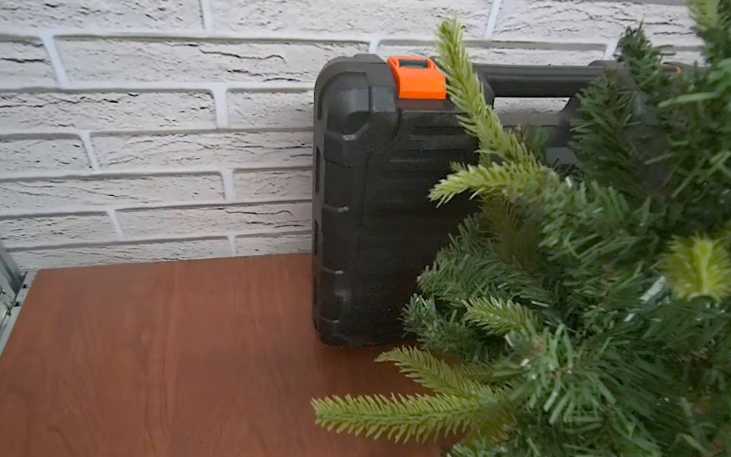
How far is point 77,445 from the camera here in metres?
0.365

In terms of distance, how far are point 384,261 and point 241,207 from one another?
25.2cm

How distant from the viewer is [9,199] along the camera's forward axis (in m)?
0.483

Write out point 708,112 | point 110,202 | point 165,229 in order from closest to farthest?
point 708,112 → point 110,202 → point 165,229

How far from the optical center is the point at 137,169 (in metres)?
0.499

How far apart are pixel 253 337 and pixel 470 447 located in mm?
341

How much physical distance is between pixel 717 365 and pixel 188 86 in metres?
0.483

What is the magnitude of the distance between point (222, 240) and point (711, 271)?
543 mm

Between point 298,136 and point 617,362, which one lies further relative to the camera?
point 298,136

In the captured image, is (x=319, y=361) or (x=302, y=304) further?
(x=302, y=304)

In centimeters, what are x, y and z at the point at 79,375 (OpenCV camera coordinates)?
(-30.2, 14.6, 42.0)

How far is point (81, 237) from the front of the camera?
0.528m

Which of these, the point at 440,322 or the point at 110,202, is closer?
the point at 440,322

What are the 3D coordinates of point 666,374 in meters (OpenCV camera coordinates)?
(0.147, 0.068, 0.202)

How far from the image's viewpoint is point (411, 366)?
0.799ft

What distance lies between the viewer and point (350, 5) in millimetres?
459

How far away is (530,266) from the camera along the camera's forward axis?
287 mm

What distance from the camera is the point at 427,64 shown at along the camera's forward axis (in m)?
0.337

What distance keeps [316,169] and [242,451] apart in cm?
25.5

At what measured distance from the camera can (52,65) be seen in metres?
0.424

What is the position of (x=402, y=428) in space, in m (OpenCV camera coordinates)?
(0.019, 0.096, 0.204)

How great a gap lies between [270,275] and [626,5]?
51.7 centimetres

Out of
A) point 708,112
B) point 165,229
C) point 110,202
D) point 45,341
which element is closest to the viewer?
point 708,112
